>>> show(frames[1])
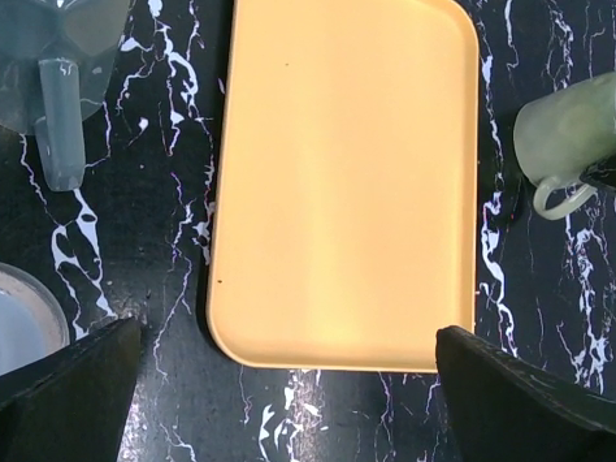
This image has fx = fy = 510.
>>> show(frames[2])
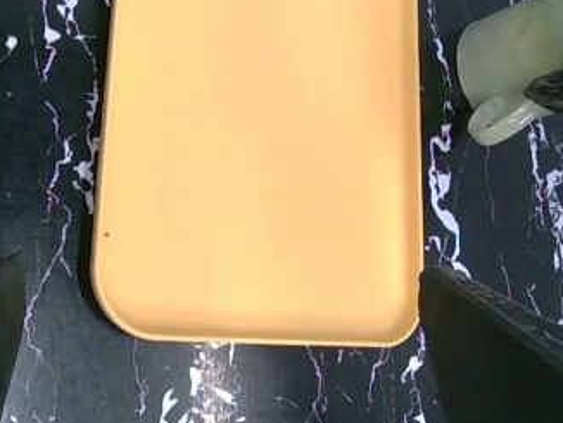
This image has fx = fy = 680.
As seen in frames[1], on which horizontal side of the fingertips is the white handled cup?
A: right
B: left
A

